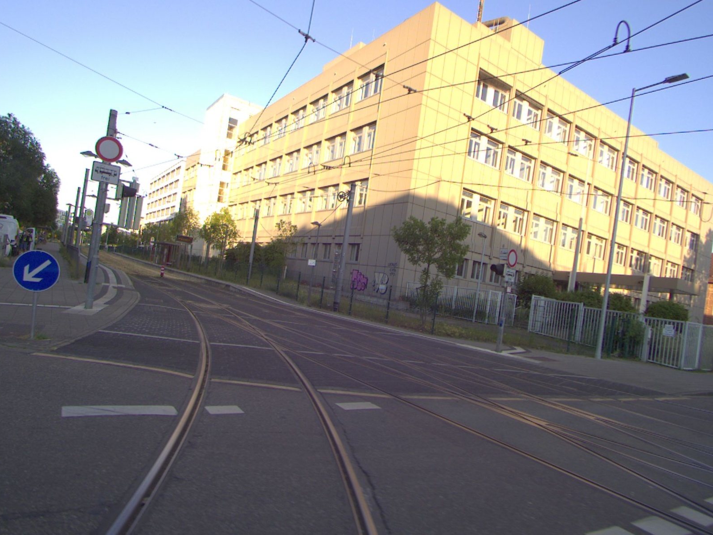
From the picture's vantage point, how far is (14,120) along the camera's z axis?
22.9 metres

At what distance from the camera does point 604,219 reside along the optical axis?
48.2m

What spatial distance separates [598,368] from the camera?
48.5ft

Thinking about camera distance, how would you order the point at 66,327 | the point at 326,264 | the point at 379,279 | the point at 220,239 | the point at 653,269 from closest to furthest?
1. the point at 66,327
2. the point at 379,279
3. the point at 326,264
4. the point at 220,239
5. the point at 653,269

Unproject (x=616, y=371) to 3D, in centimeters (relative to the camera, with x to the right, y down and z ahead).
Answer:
(849, 326, 1481)

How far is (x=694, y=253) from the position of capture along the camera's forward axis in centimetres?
6275

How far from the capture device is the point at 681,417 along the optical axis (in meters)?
8.86

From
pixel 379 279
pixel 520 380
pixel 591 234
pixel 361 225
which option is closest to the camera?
pixel 520 380

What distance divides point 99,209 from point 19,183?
898 centimetres

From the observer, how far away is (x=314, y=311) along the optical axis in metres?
23.0

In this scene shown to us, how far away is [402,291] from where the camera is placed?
3218cm

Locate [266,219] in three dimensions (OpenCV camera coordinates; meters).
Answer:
(-11.00, -5.60, 53.28)

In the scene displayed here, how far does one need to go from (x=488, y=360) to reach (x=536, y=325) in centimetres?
1273

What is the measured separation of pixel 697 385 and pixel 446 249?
9571 mm

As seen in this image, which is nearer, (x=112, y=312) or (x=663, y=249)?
(x=112, y=312)

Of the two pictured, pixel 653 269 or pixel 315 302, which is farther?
pixel 653 269

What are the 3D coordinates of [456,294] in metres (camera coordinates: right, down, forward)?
(6.40, 1.66, 28.67)

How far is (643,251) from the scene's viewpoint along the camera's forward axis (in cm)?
5334

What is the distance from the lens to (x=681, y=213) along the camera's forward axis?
194ft

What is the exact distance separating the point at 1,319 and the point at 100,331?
6.03 ft

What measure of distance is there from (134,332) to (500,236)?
34662mm

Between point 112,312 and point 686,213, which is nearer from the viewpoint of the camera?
point 112,312

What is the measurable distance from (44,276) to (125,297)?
9.50 m
